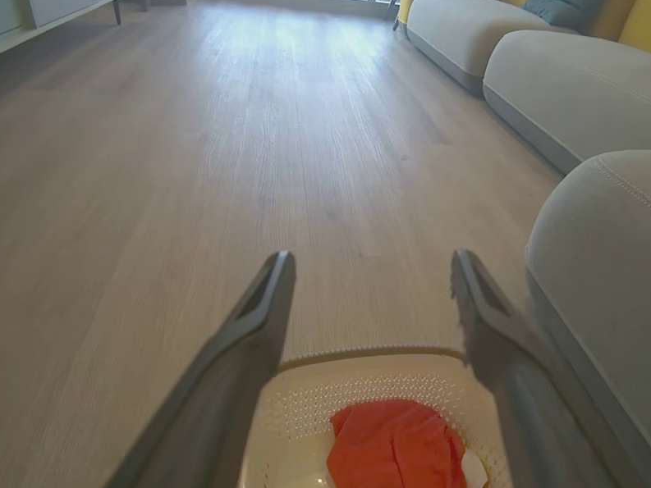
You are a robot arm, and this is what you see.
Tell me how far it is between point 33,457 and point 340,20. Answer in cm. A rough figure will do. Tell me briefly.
Looks like 305 cm.
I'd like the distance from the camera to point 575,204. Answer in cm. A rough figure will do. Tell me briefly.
57 cm, roughly.
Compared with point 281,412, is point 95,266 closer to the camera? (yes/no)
No.
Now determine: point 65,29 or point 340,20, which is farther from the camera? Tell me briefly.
Probably point 340,20.
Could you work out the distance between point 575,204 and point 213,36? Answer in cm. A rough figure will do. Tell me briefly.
About 223 cm.
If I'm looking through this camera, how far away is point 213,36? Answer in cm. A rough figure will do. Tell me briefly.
Point 213,36 sits about 224 cm away.
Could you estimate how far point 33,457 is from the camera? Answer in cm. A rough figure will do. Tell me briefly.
Approximately 56 cm.
